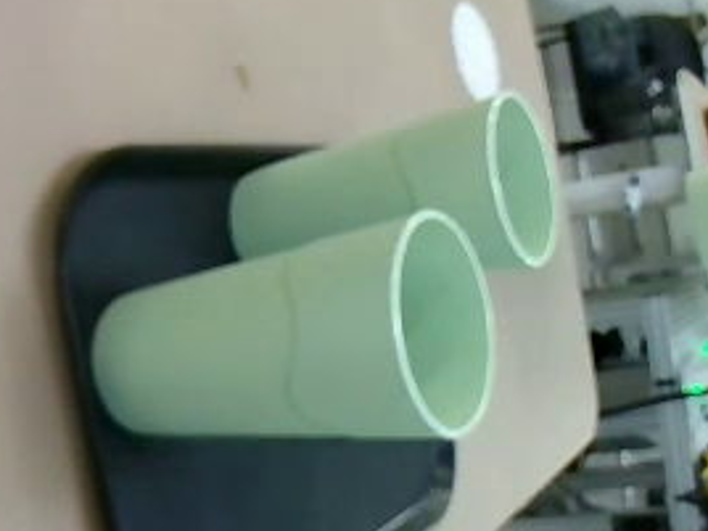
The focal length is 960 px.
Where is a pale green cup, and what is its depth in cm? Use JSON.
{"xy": [352, 334], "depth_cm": 33.3}
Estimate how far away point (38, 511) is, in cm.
37.7
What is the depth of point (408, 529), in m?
0.629
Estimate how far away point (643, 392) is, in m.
2.188
